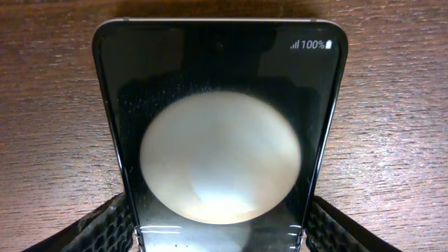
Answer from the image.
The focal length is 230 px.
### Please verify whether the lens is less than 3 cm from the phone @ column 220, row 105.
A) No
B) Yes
A)

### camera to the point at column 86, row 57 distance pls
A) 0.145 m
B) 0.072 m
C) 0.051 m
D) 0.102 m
B)

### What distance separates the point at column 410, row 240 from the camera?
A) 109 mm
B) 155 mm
A)

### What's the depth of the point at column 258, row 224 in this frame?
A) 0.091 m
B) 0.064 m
A)

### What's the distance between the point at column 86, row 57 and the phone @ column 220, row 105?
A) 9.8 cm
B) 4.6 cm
B)

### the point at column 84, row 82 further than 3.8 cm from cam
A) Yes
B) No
A)

